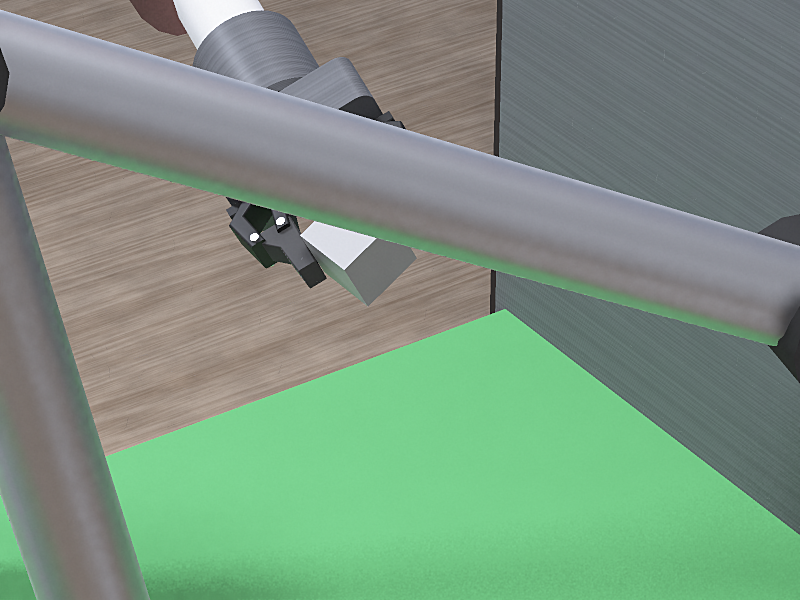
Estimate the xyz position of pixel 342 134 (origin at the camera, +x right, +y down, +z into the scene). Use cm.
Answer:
(-2.4, -6.9, 116.5)

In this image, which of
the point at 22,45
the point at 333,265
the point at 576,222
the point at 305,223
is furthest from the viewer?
the point at 305,223

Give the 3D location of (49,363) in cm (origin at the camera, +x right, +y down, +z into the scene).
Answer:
(-14.8, 2.7, 117.2)

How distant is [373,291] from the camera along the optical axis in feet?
4.399

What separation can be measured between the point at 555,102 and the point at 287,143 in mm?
699

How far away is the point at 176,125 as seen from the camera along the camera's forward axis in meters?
1.127

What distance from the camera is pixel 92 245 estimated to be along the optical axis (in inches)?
141.10

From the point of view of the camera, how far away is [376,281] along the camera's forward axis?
1338 millimetres

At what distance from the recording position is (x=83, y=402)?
120.2 centimetres

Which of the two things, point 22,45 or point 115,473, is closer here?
point 22,45

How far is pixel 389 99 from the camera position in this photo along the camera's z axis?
3919 millimetres

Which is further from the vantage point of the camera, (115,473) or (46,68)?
(115,473)

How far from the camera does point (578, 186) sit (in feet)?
4.034

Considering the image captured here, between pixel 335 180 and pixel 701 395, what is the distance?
0.675 metres

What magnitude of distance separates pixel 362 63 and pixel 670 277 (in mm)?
2793

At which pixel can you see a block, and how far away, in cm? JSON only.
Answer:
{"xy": [357, 259], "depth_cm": 132.0}

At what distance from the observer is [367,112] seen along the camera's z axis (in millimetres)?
1371

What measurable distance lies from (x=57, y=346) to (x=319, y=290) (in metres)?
2.319
